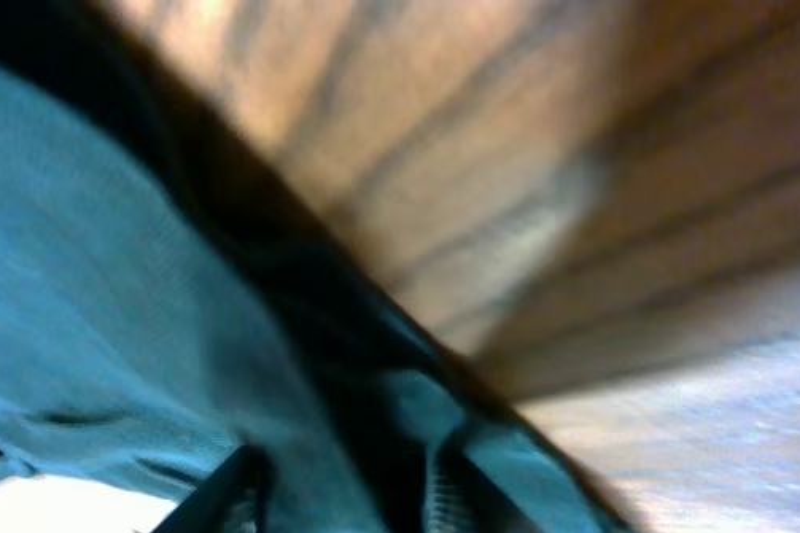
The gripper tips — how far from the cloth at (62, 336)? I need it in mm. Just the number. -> 61
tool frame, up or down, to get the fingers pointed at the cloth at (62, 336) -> up
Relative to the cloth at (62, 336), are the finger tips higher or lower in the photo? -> lower
